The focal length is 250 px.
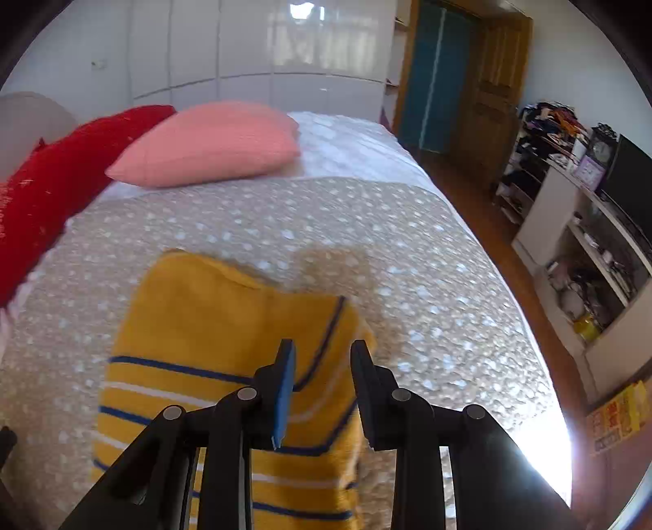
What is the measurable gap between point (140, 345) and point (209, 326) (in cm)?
6.7

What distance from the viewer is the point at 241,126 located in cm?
38.8

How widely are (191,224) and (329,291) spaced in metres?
0.256

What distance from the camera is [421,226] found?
0.397 metres

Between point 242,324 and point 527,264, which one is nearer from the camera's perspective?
point 242,324

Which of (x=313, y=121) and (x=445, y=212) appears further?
(x=313, y=121)

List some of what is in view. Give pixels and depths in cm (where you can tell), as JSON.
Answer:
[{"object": "red cushion", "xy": [61, 183]}, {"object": "wooden door", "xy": [489, 89]}, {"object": "yellow knit garment", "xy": [212, 346], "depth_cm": 18.0}, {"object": "beige quilted bedspread", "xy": [366, 252], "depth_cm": 33.8}, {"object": "pink pillow", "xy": [212, 142], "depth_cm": 38.2}]

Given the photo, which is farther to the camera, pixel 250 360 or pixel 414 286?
pixel 414 286

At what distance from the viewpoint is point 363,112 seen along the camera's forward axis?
65.52 inches

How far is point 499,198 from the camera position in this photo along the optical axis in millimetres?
1753

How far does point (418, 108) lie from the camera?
7.642 ft

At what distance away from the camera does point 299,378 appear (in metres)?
0.161

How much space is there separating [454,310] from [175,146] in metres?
0.546

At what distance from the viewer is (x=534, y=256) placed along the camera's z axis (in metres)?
1.155

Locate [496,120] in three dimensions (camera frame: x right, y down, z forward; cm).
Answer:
(170.5, -156.1, 161.4)

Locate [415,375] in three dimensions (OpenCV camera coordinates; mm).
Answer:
(92, 94, 222)

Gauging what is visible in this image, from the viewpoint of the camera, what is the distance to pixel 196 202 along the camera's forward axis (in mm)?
405

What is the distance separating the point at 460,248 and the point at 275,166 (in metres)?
0.369
